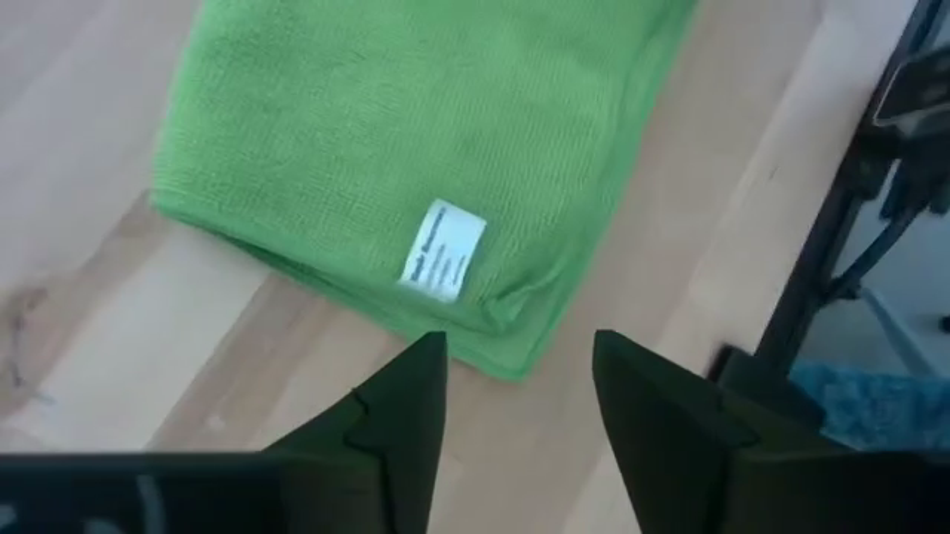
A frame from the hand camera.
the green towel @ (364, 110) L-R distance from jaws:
4.8 centimetres to the left.
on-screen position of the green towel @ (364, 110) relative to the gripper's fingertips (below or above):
Above.
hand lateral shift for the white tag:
2.0 centimetres to the left.
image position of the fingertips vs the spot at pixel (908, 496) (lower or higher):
Higher.
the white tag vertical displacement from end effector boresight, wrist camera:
1.4 centimetres up.
